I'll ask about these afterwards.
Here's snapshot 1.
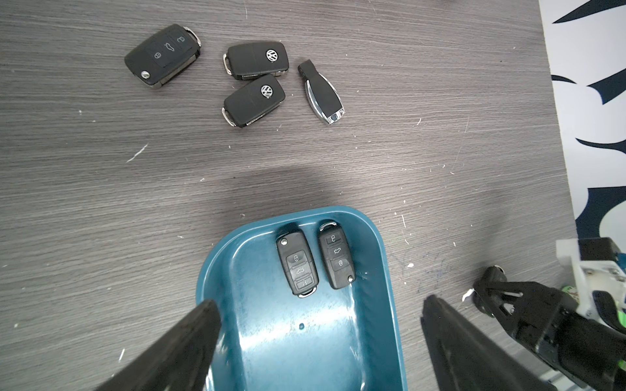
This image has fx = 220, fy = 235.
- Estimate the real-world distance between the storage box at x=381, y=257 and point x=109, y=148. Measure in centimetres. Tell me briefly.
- Best guess: 27.7 centimeters.
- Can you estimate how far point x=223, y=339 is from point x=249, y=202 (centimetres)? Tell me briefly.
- Around 12.5 centimeters.
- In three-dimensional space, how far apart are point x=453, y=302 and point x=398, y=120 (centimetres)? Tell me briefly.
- Approximately 25.7 centimeters.
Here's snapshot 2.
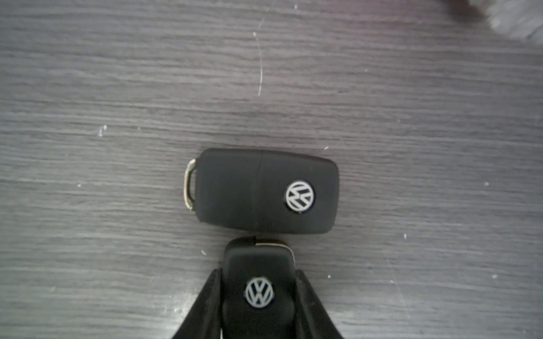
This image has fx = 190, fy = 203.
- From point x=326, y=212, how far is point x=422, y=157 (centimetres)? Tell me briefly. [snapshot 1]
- Approximately 19.7 centimeters.
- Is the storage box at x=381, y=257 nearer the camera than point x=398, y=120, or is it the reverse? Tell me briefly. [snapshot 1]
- I'd say the storage box at x=381, y=257.
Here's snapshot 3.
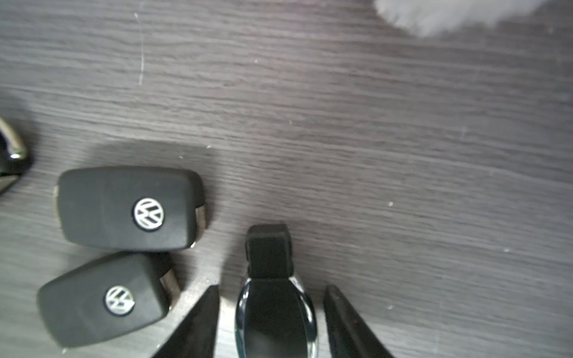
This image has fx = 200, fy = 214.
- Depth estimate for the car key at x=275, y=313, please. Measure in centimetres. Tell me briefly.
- It's about 7.8 centimeters away.
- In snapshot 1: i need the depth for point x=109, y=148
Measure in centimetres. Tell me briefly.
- Point x=109, y=148 sits about 20.8 centimeters away.
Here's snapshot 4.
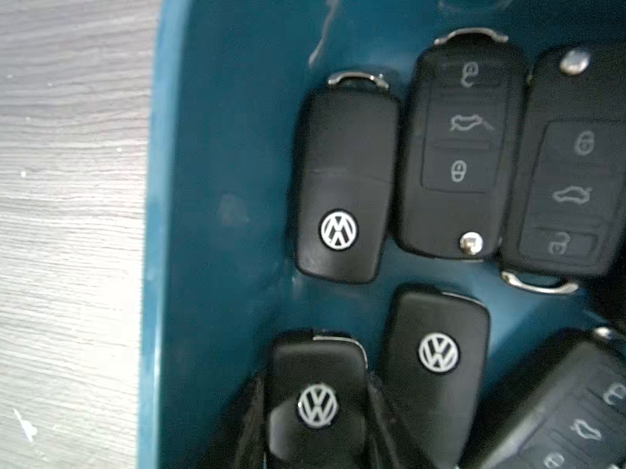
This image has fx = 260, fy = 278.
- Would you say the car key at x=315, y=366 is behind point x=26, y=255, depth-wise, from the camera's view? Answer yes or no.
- No
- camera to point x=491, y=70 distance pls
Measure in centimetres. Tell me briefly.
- 7.0 centimeters, roughly.
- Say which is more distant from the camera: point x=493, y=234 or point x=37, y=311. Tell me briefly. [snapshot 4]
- Point x=37, y=311 is further away.
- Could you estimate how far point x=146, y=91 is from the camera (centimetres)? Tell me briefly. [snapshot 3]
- Somewhere near 9.4 centimeters.
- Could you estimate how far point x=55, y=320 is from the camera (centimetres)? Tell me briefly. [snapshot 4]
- Approximately 15.5 centimeters.
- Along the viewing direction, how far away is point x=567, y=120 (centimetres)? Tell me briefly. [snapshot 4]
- Maybe 6.6 centimeters.
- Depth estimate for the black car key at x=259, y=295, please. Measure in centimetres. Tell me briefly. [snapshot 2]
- Around 7.8 centimeters.
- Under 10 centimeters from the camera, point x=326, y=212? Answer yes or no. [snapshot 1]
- No
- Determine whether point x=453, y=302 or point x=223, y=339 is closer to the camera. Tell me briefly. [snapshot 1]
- Point x=223, y=339 is in front.
